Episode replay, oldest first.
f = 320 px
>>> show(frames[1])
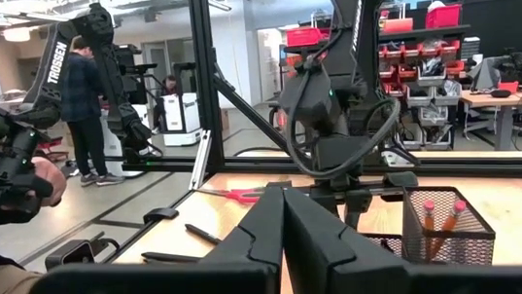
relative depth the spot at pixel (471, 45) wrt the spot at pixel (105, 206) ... 0.75 m
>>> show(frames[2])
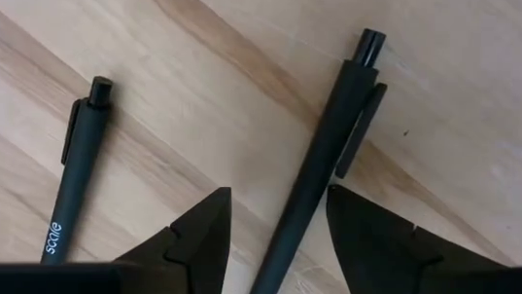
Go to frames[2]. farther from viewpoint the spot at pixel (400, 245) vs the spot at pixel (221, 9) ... the spot at pixel (221, 9)
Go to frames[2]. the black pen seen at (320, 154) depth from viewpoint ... 0.10 m
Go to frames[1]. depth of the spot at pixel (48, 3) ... 4.31 m
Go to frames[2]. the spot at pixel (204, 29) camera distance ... 0.10 m
